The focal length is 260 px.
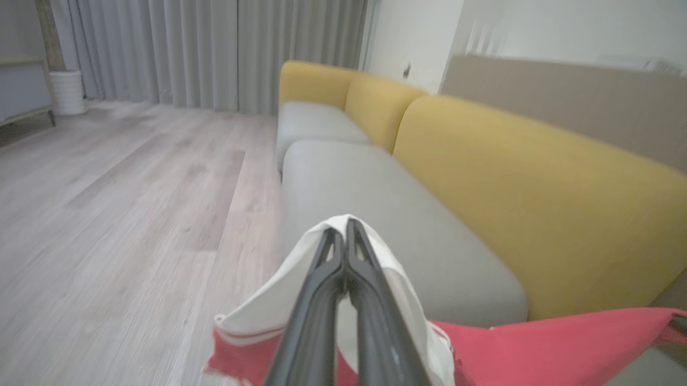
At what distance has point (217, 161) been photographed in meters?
1.857

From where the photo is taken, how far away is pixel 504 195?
2.568ft

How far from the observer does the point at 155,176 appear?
152.7 centimetres

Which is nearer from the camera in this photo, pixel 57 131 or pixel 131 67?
pixel 57 131

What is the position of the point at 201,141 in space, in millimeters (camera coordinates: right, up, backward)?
(-1178, 526, -2150)

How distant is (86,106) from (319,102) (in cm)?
237.2

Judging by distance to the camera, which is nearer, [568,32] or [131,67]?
[568,32]

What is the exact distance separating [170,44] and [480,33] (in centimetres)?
304.9

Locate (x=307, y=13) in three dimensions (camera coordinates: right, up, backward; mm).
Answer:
(-400, 2161, -2905)

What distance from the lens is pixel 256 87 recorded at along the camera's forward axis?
3.182 m

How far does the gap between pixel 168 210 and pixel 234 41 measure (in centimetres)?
249.7

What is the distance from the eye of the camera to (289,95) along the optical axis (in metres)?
2.498

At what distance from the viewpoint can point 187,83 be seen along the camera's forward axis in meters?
2.962

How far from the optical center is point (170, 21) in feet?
8.718

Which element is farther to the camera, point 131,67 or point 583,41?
point 131,67

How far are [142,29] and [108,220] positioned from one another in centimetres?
266.9

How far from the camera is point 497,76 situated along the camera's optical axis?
1220 mm
